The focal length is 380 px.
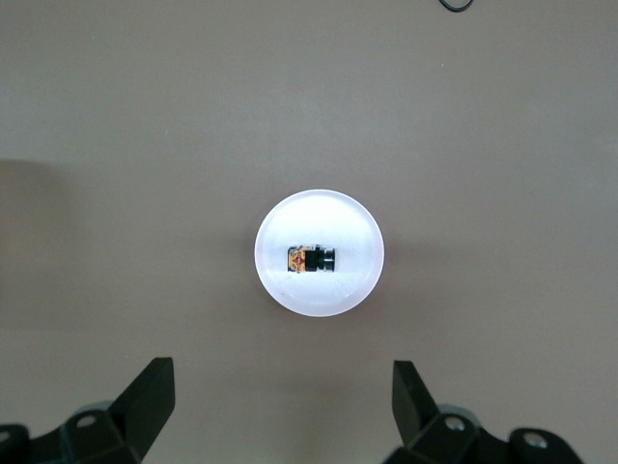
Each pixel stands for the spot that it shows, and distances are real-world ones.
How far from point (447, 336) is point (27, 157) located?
26.62 inches

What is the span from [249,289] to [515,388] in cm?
43.5

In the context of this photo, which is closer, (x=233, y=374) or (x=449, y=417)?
(x=449, y=417)

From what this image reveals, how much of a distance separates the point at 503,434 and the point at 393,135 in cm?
49.0

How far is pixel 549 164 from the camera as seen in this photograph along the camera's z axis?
0.524 metres

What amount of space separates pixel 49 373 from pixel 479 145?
2.433ft

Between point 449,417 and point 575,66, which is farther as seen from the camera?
point 575,66

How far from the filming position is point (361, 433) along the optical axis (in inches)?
23.12

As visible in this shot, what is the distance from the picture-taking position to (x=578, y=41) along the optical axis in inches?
19.67

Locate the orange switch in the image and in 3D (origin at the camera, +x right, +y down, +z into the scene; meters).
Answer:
[310, 259], at (-0.001, 0.036, 0.520)

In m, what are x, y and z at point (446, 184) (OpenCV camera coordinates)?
(0.192, -0.070, 0.531)

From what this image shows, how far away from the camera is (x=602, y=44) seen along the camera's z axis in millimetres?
500

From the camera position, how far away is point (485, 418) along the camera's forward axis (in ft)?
1.893

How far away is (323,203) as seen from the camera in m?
0.531

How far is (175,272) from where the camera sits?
0.560m

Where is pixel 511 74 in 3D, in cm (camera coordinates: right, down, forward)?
(27.4, -21.8, 50.8)

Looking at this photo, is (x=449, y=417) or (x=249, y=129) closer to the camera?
(x=449, y=417)

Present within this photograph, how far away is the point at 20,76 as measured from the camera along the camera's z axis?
1.724 feet
